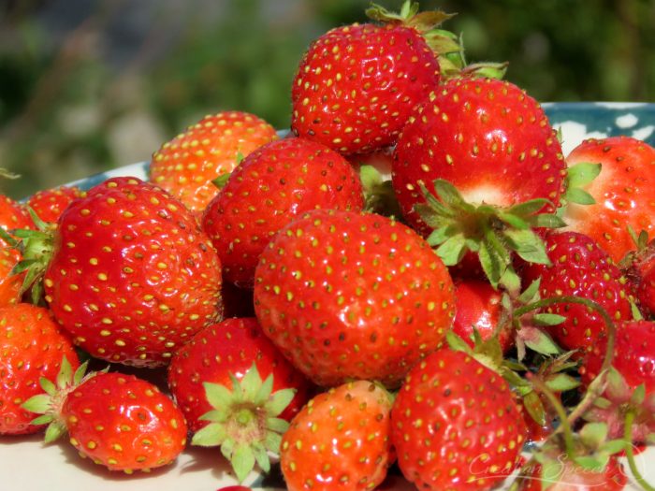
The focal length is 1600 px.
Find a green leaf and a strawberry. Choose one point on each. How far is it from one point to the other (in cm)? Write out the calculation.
Green leaf: pixel (528, 246), depth ≈ 22.1 cm
Strawberry: pixel (352, 296), depth ≈ 20.9 cm
Offset in the image plane ≈ 2.5 cm
Depth offset = 22.1 − 20.9 = 1.2 cm
Total distance = √(offset in the image plane² + depth offset²) = √(2.5² + 1.2²) = 2.8 cm
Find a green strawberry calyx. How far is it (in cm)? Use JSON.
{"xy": [486, 231], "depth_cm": 22.3}
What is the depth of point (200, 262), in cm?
23.1
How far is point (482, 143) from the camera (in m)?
0.224
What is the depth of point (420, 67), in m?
0.247
